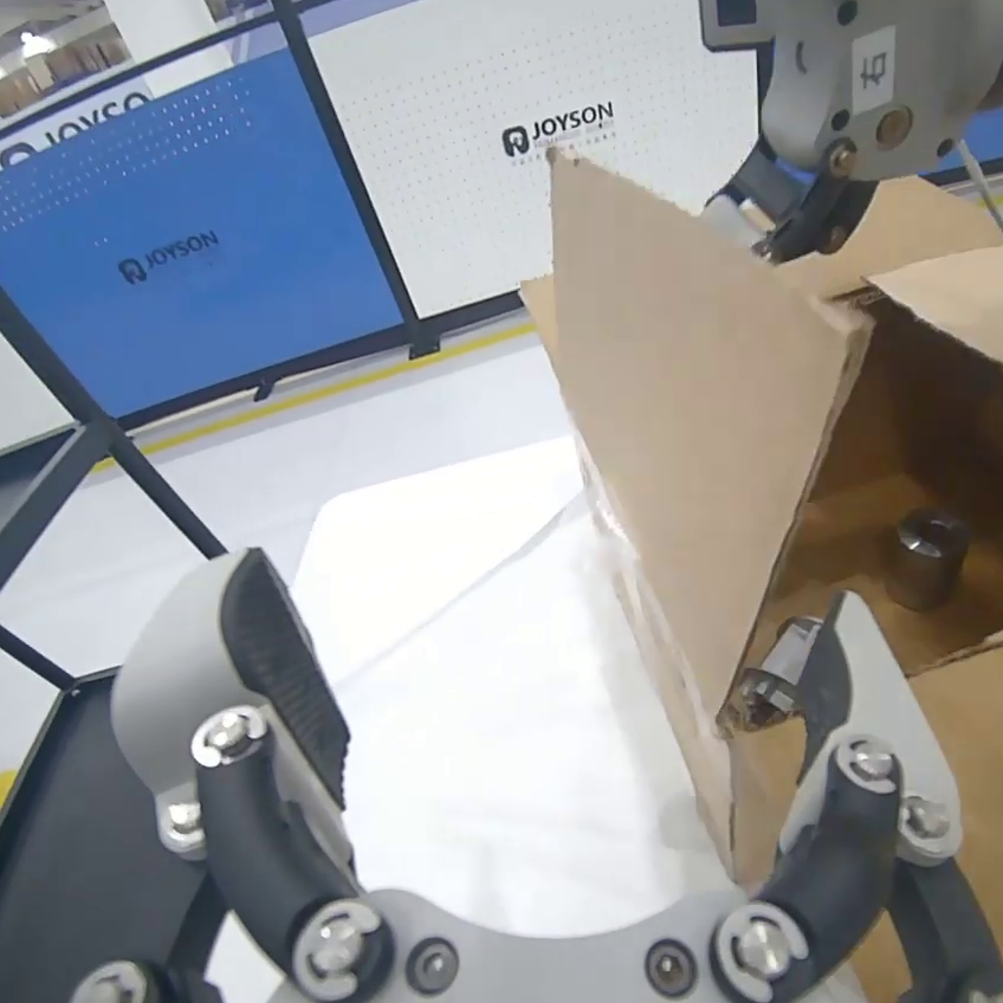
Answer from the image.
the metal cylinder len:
0.06m
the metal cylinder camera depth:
0.32m
